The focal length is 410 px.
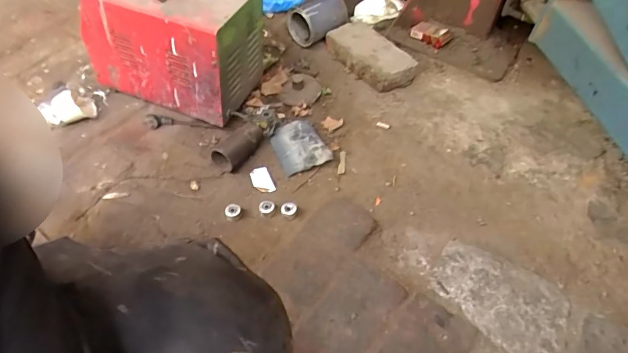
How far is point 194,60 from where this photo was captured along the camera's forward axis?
0.829 m

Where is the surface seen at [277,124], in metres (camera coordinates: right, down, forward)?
(-0.086, -0.121, 0.966)

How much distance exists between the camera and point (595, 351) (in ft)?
2.150

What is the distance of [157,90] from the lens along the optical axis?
0.935 metres

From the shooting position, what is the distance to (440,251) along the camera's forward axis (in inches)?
30.83

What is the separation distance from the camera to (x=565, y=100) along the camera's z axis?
0.980 metres

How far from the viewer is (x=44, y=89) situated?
1022 millimetres

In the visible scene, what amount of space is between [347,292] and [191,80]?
1.770ft

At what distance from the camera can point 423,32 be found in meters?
1.116

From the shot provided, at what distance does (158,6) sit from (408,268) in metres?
0.684

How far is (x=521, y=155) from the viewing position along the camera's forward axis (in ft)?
2.935

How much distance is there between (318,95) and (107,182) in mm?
520

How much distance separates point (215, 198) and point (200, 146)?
151 millimetres

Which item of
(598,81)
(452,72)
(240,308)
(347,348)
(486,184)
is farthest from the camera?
(452,72)

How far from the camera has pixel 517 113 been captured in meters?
0.955

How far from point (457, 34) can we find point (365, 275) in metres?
0.706

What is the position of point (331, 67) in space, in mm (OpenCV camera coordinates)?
(48, -294, 1121)

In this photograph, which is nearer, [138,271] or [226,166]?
[138,271]

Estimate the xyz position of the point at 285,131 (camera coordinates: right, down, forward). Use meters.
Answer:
(-0.067, -0.103, 0.958)

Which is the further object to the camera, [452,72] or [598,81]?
[452,72]

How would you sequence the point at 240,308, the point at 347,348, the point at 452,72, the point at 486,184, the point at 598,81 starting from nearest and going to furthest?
the point at 240,308
the point at 347,348
the point at 598,81
the point at 486,184
the point at 452,72

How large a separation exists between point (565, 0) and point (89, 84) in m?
1.081

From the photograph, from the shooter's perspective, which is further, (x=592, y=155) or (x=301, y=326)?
(x=592, y=155)
